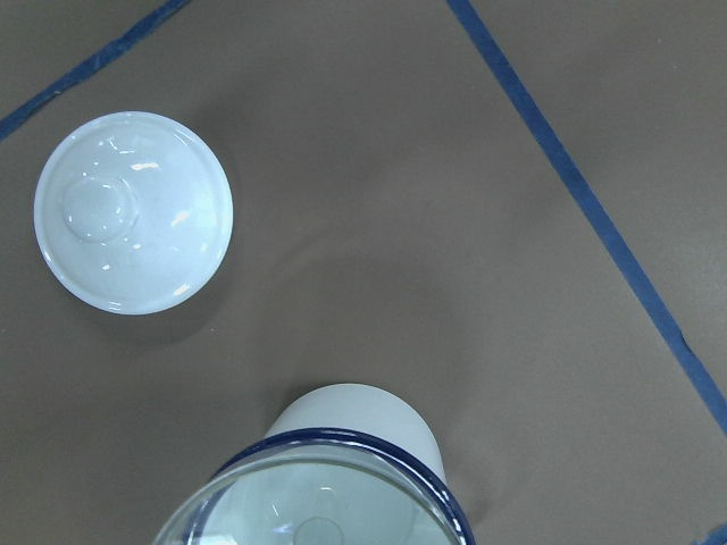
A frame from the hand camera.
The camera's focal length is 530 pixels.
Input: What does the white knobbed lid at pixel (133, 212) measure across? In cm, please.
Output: Approx. 10.6 cm.
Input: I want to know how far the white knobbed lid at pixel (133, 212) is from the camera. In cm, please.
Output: Approx. 25.2 cm.
